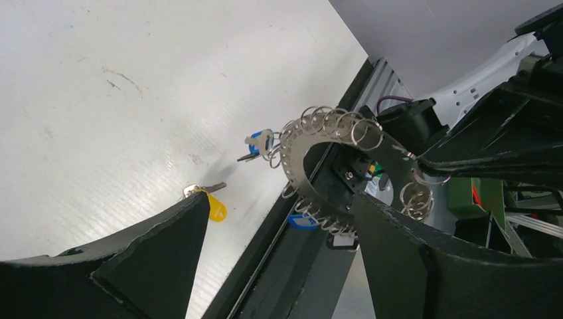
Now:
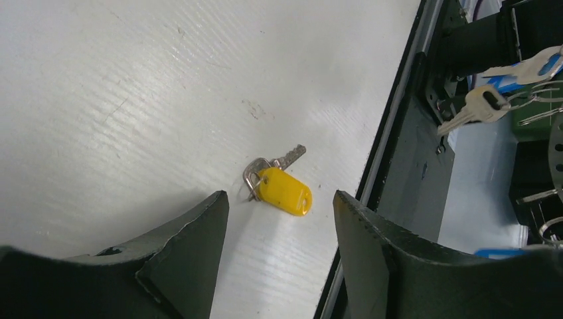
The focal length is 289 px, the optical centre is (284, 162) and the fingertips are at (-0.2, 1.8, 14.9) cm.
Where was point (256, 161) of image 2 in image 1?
[192, 185]
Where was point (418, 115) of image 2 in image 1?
[329, 181]
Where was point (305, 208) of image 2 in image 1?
[221, 217]
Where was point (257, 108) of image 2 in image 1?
[197, 159]
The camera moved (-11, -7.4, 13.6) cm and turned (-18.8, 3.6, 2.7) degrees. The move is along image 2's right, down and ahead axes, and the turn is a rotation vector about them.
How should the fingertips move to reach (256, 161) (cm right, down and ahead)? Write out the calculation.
Same point in image 1: (192, 185)
Lens distortion: small
Corrected for the turn = (192, 185) rotated by (18.8, -3.6, -2.7) degrees = (168, 93)
Shift in x = 168 − 256 = -88 px
Pixels from centre = 168 − 284 = -116 px
Depth = (focal length × move right − pixels from centre × move ahead) / shift = (289 × (-11) − (-116) × 13.6) / (-88) = (-3179 − (-1577.6)) / (-88) = -1601.4 / (-88) = 18.2 cm
Right of the camera = (x − centre x) × depth / focal length = (256 − 284) × 18.2 / 289 = -1.8 cm
Down from the camera = (y − centre y) × depth / focal length = (161 − 162) × 18.2 / 289 = -0.1 cm
Offset = (right, down, depth) − fingertips = (-1.8, -0.1, 18.2) − (-0.2, 1.8, 14.9) = (-1.6, -1.9, 3.3) cm
Between the fingers? no
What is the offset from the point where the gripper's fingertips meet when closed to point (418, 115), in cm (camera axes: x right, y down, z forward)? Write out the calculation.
Same point in image 1: (329, 181)
Lens distortion: small
Corrected for the turn = (329, 181) rotated by (18.8, -3.6, -2.7) degrees = (310, 83)
Shift in x = 310 − 418 = -108 px
Pixels from centre = 310 − 284 = 26 px
Depth = (focal length × move right − pixels from centre × move ahead) / shift = (289 × (-11) − 26 × 13.6) / (-108) = (-3179 − 353.6) / (-108) = -3532.6 / (-108) = 32.7 cm
Right of the camera = (x − centre x) × depth / focal length = (418 − 284) × 32.7 / 289 = 15.2 cm
Down from the camera = (y − centre y) × depth / focal length = (115 − 162) × 32.7 / 289 = -5.3 cm
Offset = (right, down, depth) − fingertips = (15.2, -5.3, 32.7) − (-0.2, 1.8, 14.9) = (15.4, -7.1, 17.8) cm
Between the fingers? no
